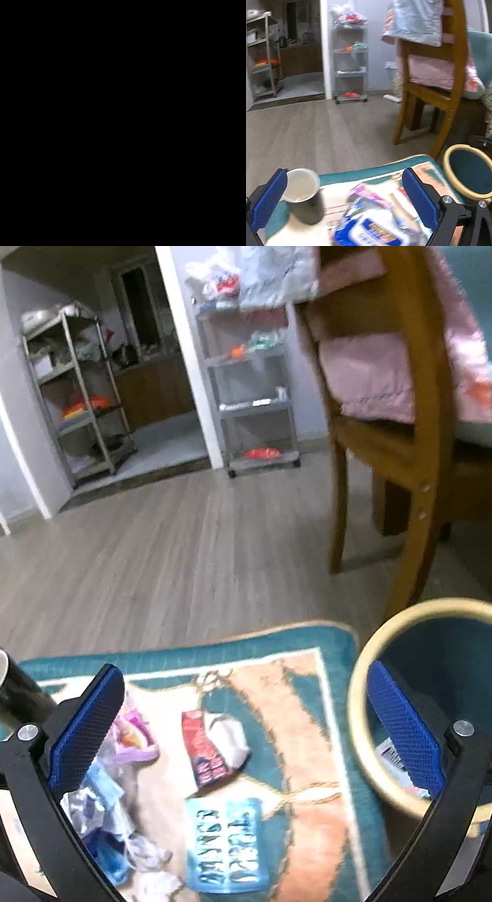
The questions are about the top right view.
Prompt: Is the mat near 370,172 less than 200 mm away from where the picture was taken? (Y/N)
Response: N

Prompt: How much distance lies between the blue-and-white wipes pack near 377,237 and the point at 322,160, point to point? Give it in millimeters. Digits only.
Response: 637

Prompt: am i right that the blue-and-white wipes pack near 377,237 is further from camera than the point at 284,161
(Y/N)
Response: N

Prompt: How far from the camera would you say the point at 281,243 is? Give it in millimeters. Digits only.
Response: 180

Prompt: How far away does the point at 413,140 sit from the point where this was shot? Give it in millimeters. Digits only.
Response: 992

Prompt: How far back from the lens is the point at 346,71? Give it in millimeters. Digits only.
Response: 1519

